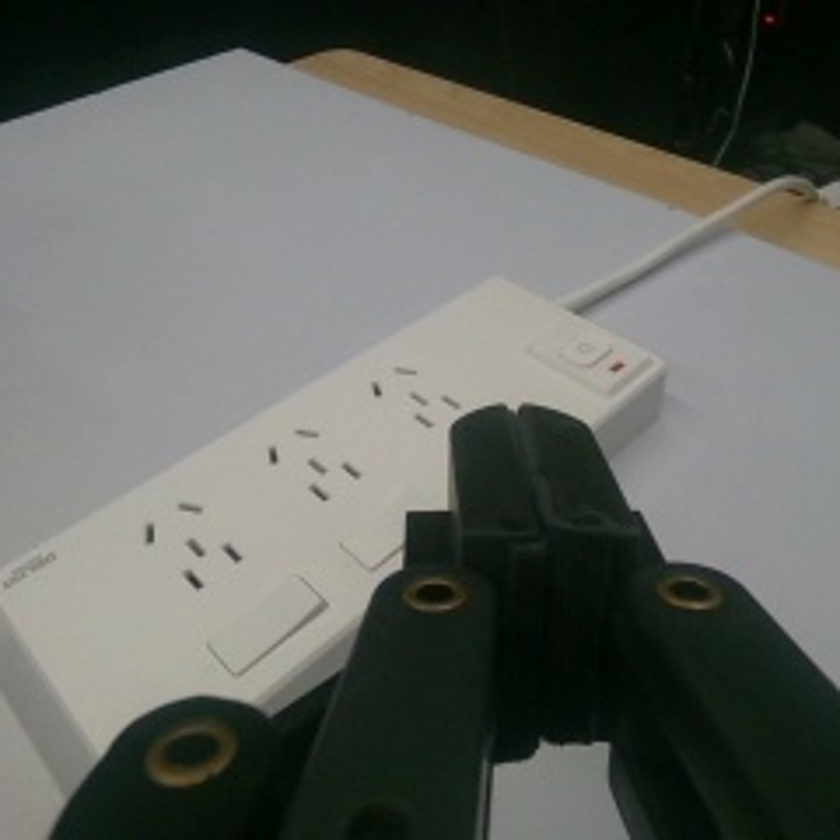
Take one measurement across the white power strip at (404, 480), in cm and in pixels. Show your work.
Real size ≈ 22.8 cm
Endpoints: (20, 710), (630, 347)
Size in pixels = √((630 - 20)² + (710 - 347)²) = 710 px
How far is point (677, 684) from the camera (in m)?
0.060
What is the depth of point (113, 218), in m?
0.420
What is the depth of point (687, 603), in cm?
6.9
